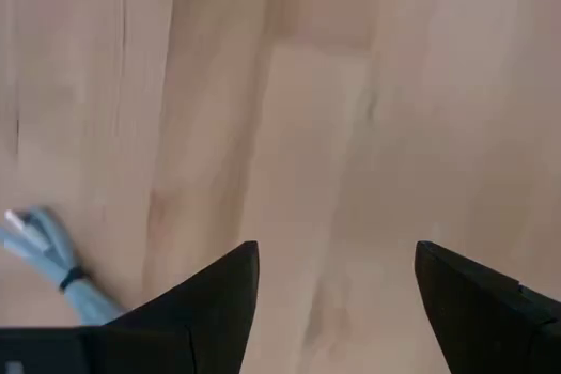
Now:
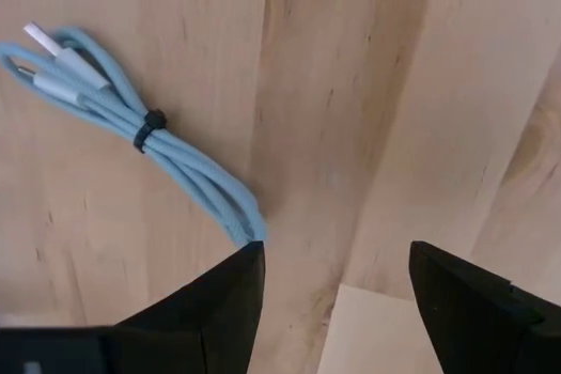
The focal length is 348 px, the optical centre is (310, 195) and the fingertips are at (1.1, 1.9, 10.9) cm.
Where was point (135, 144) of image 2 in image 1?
[59, 288]
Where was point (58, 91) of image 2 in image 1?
[18, 251]
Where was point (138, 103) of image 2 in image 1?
[69, 260]
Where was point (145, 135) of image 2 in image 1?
[68, 282]
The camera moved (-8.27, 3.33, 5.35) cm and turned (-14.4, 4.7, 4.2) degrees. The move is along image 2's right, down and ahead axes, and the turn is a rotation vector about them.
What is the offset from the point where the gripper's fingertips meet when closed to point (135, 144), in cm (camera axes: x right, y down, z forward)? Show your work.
Same point in image 1: (59, 288)
Lens distortion: small
With the camera's turn undone = (59, 288) rotated by (14.4, -4.7, -4.2) degrees = (29, 221)
Disparity in x = 29 - 135 = -106 px
Pixels from centre = 29 - 310 = -281 px
Depth = (focal length * move right - pixels from centre * move ahead) / disparity = (348 * (-8.27) - (-281) * 5.35) / (-106) = (-2877.96 - (-1503.35)) / (-106) = -1374.61 / (-106) = 13.0 cm
Right of the camera = (x - centre x) * depth / focal length = (135 - 310) * 13.0 / 348 = -6.5 cm
Down from the camera = (y - centre y) * depth / focal length = (144 - 195) * 13.0 / 348 = -1.9 cm
Offset = (right, down, depth) - fingertips = (-6.5, -1.9, 13.0) - (1.1, 1.9, 10.9) = (-7.6, -3.8, 2.1) cm
If I closed now, would that point be between the fingertips? no
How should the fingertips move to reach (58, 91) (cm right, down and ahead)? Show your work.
Same point in image 1: (18, 251)
Lens distortion: small
With the camera's turn undone = (18, 251) rotated by (14.4, -4.7, -4.2) degrees = (-27, 187)
Disparity in y = 187 - 91 = 96 px
Pixels from centre = 187 - 195 = -8 px
Depth = (focal length * move down - pixels from centre * move ahead) / disparity = (348 * 3.33 - (-8) * 5.35) / 96 = (1158.84 - (-42.8)) / 96 = 1201.64 / 96 = 12.5 cm
Right of the camera ~ -9.2 cm
Down from the camera ~ -3.8 cm
Offset = (right, down, depth) - fingertips = (-9.2, -3.8, 12.5) - (1.1, 1.9, 10.9) = (-10.3, -5.7, 1.6) cm
If I closed now, would that point be between the fingertips? no
